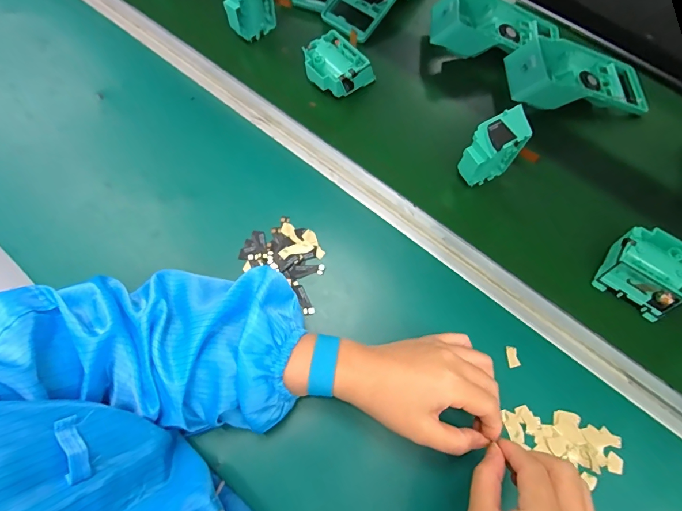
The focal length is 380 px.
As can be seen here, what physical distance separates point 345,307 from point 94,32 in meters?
0.524

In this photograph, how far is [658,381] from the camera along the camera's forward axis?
380 millimetres

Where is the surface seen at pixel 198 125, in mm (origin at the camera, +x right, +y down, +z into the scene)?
(-182, -166, 488)

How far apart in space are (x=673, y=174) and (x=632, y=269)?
0.195 m

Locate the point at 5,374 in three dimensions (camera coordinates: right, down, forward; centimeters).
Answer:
(-20.0, 7.1, 22.8)

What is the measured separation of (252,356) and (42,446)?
13.4 cm

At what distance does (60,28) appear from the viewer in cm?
53.8

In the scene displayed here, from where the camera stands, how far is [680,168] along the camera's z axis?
1.615 ft

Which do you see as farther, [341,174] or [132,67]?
[132,67]

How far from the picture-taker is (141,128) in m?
0.486

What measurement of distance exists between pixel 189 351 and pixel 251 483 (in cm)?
14.8

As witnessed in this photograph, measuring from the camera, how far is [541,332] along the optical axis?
40.0 cm

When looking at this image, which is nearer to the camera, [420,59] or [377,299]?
[377,299]

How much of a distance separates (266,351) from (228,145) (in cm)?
28.5

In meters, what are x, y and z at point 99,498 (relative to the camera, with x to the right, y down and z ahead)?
(-0.147, 0.147, 0.232)

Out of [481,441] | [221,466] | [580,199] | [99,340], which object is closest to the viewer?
[99,340]

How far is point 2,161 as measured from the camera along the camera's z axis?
46.7cm

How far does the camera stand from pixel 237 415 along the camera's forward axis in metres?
0.338

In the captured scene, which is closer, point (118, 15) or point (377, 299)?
point (377, 299)

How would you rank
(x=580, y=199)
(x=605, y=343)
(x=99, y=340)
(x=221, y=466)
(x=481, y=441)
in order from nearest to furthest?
1. (x=99, y=340)
2. (x=481, y=441)
3. (x=221, y=466)
4. (x=605, y=343)
5. (x=580, y=199)

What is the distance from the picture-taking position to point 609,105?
493 mm

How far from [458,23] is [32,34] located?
58.1cm

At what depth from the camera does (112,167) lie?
0.467 meters
